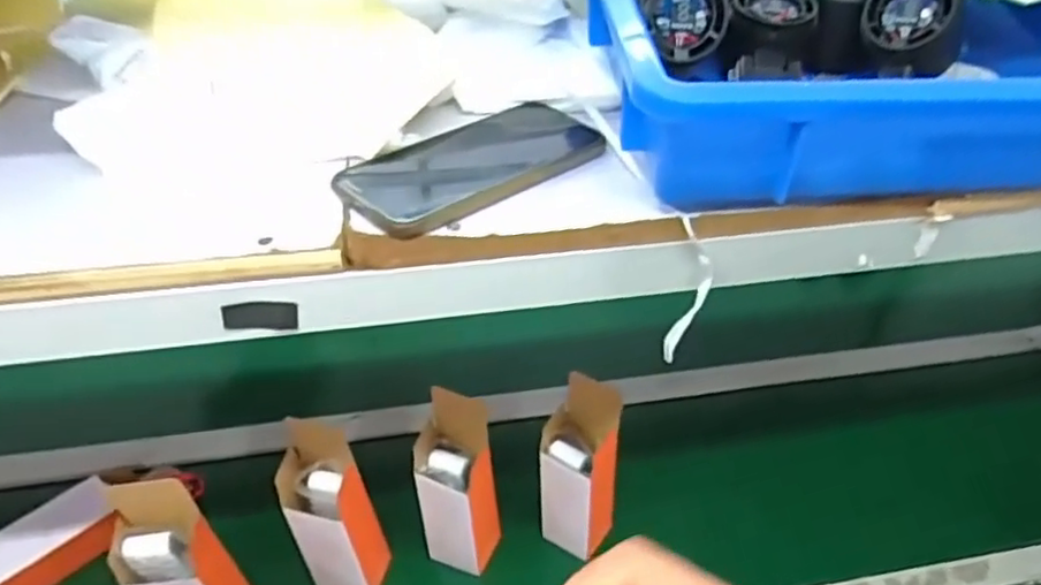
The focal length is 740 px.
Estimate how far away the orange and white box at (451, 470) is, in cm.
79.0
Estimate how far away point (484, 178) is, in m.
0.448
